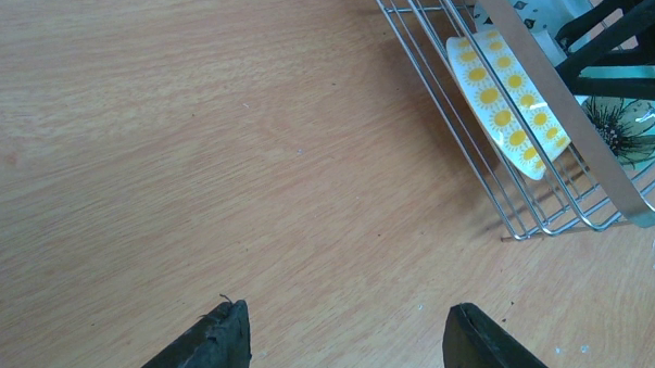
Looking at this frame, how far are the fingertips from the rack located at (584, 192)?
35.1 centimetres

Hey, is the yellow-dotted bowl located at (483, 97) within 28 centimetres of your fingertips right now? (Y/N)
Y

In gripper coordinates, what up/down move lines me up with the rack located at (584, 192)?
down 10.5 centimetres

